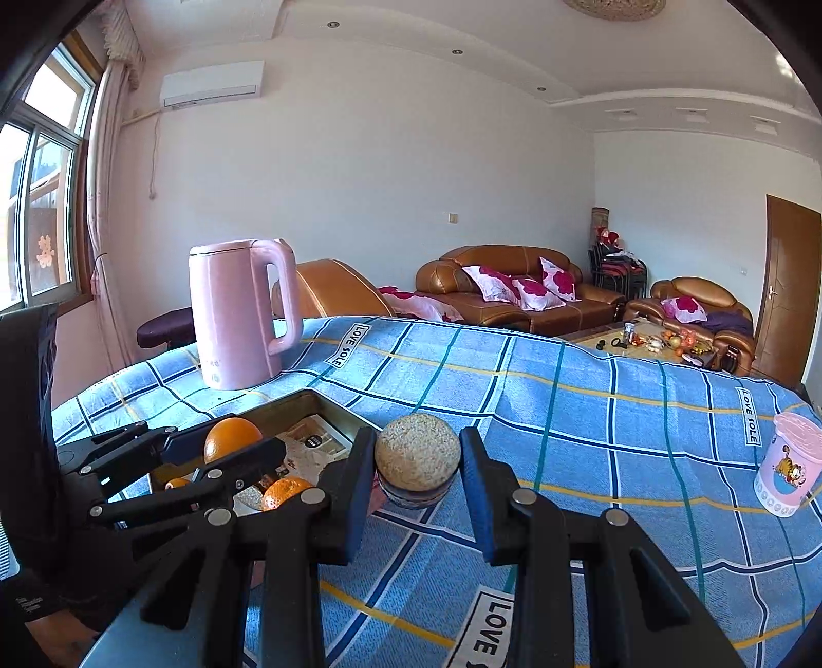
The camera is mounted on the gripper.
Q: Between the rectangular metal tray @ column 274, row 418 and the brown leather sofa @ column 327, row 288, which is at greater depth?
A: the brown leather sofa
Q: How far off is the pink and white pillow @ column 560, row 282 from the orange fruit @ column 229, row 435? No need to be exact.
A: 313 cm
